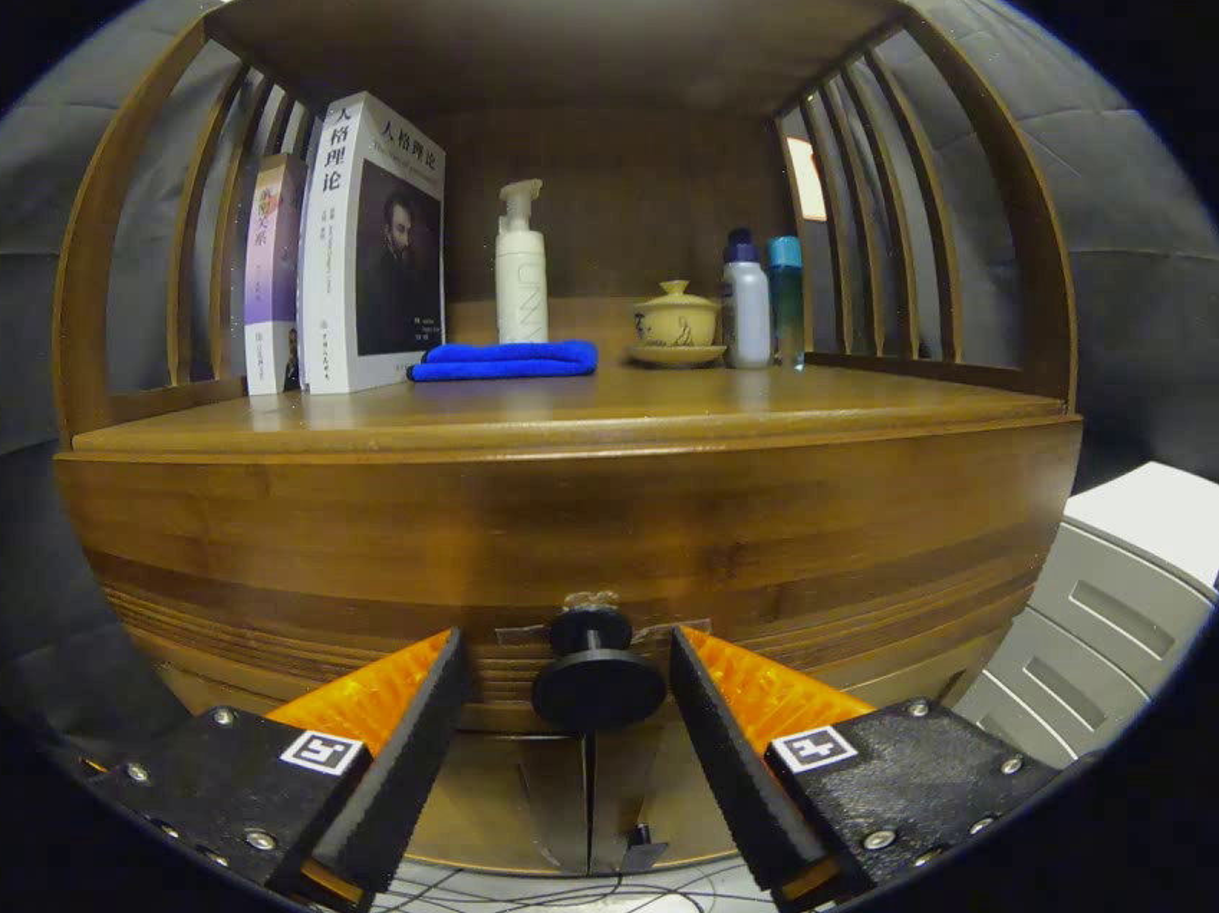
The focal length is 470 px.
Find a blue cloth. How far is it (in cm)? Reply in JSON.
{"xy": [569, 356], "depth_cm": 34.3}
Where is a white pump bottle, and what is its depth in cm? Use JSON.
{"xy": [517, 241], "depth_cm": 37.2}
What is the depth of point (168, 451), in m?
0.131
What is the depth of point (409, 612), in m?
0.139
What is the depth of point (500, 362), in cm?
34.2
